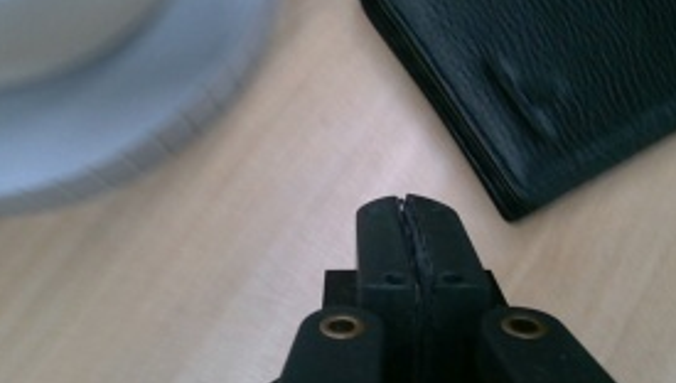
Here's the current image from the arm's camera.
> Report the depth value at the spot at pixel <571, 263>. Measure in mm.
147 millimetres
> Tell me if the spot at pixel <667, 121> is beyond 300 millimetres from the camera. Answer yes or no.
no
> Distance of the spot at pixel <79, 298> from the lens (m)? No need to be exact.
0.16 metres
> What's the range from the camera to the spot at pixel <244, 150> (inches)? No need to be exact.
7 inches
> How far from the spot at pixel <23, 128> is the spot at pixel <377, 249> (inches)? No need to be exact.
5 inches
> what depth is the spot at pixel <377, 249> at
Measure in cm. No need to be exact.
9 centimetres
